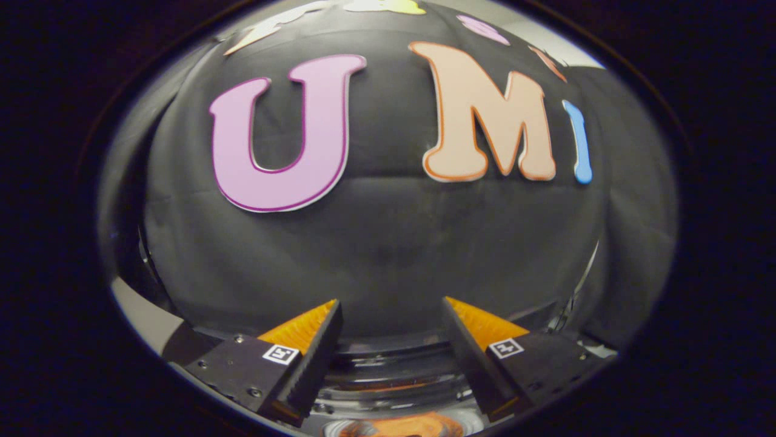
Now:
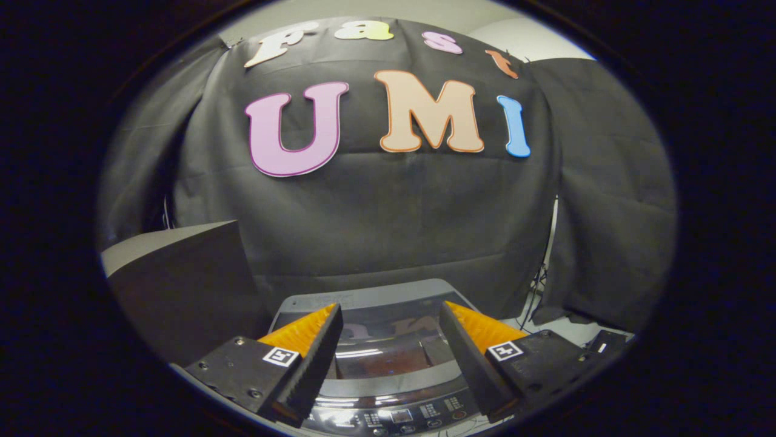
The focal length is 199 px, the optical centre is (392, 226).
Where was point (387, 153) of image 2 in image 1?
[431, 181]
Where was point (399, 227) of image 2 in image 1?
[438, 289]
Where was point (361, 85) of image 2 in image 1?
[387, 60]
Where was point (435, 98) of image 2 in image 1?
[503, 93]
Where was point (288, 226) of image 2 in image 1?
[277, 284]
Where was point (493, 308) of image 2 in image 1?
hidden
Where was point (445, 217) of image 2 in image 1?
[499, 271]
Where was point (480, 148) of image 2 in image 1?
[553, 173]
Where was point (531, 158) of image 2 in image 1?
[591, 183]
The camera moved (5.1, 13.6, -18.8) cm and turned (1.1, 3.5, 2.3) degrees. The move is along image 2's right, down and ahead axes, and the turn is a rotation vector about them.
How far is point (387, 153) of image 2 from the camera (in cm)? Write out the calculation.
Same point in image 1: (431, 181)
Lens distortion: too large to triangulate
Depth ≈ 47.7 cm
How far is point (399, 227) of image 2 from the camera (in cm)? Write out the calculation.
Same point in image 1: (438, 289)
Lens distortion: too large to triangulate
Depth ≈ 54.3 cm
